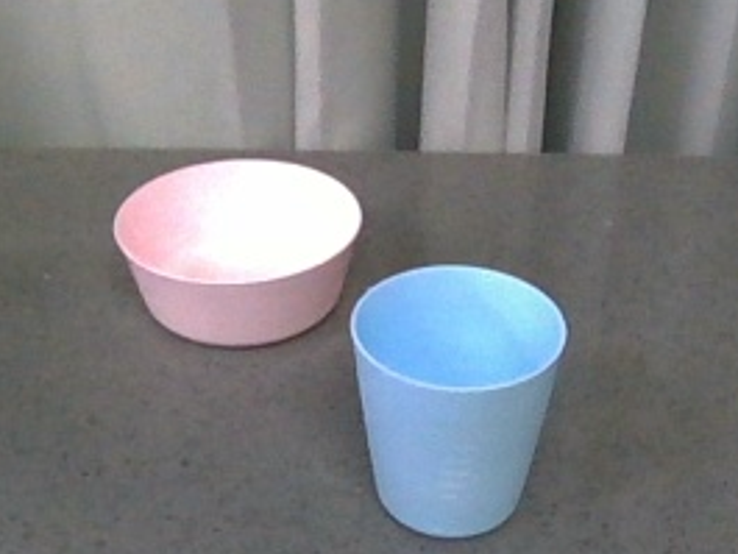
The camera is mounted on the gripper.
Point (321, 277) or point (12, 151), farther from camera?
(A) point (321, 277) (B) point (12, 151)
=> B
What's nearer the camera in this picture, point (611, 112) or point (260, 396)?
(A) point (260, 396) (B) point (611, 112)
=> A
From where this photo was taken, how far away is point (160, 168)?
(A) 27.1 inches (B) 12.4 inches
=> A
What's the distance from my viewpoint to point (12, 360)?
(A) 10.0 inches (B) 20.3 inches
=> B
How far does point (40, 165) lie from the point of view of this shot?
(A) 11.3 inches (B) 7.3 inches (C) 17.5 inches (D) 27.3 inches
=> D
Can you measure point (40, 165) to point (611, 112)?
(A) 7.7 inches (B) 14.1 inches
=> B
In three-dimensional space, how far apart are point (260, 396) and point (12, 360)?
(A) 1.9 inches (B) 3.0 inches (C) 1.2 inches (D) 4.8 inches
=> D
